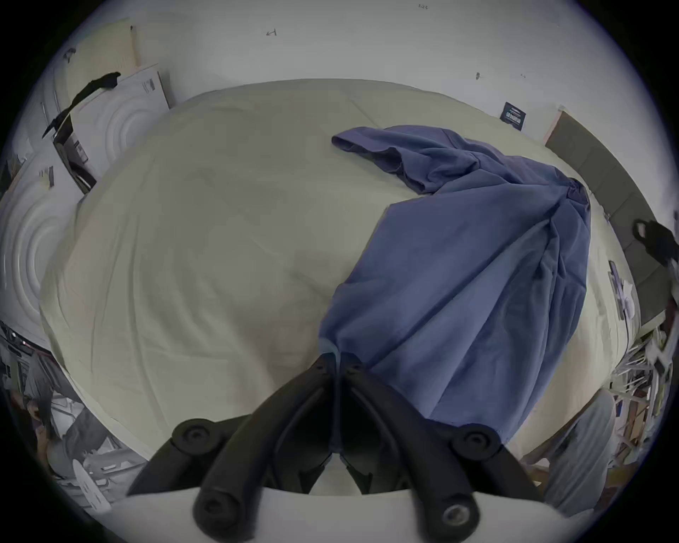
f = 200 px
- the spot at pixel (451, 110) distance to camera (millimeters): 376
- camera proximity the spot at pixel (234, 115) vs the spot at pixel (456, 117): spot at pixel (234, 115)
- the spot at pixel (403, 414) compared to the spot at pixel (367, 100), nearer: spot at pixel (403, 414)
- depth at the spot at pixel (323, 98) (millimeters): 293
